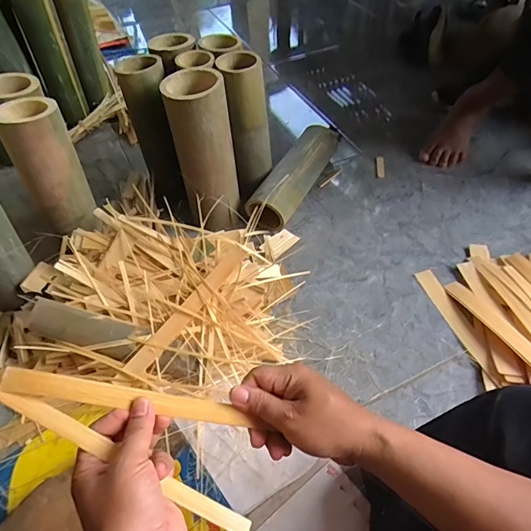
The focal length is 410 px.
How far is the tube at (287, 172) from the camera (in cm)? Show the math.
Endpoints: (333, 129), (257, 226)
Actual span ≈ 25.7 cm
Span in the image = sqrt((333 - 257)^2 + (226 - 129)^2) = 123 px
Depth = focal length * actual span / span in the image = 410 * 25.7 / 123 = 85.7 cm
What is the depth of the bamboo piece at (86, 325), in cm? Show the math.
Endpoints: (29, 312), (138, 345)
Actual span ≈ 16.9 cm
Span in the image = sqrt((138 - 29)^2 + (345 - 312)^2) = 114 px
Depth = focal length * actual span / span in the image = 410 * 16.9 / 114 = 60.8 cm
